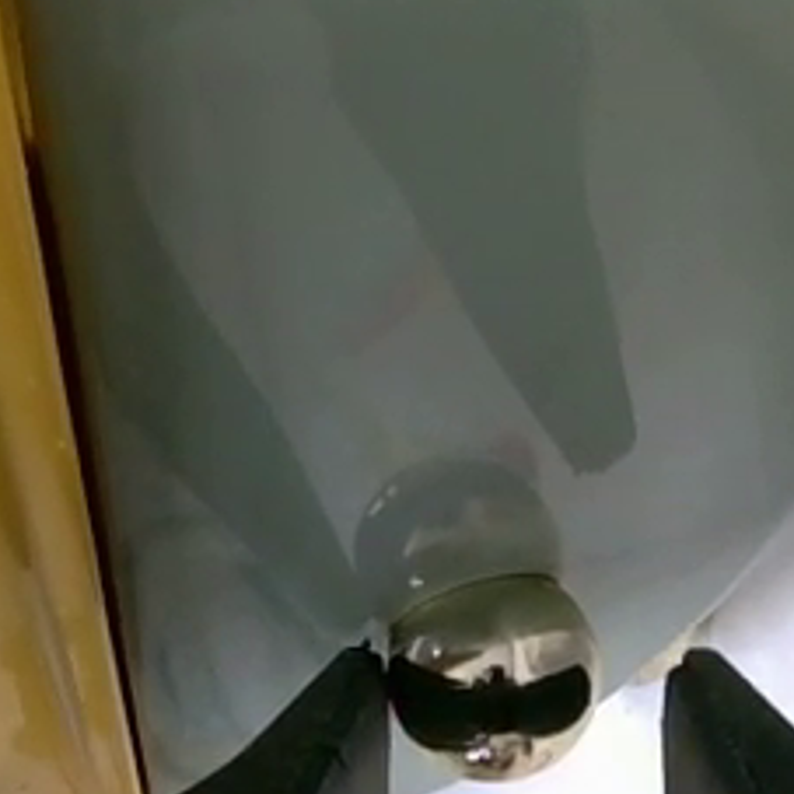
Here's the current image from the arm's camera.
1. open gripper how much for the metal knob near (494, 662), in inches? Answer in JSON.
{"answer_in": 0.8}
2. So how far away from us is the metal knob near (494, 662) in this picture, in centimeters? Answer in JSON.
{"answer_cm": 13.2}
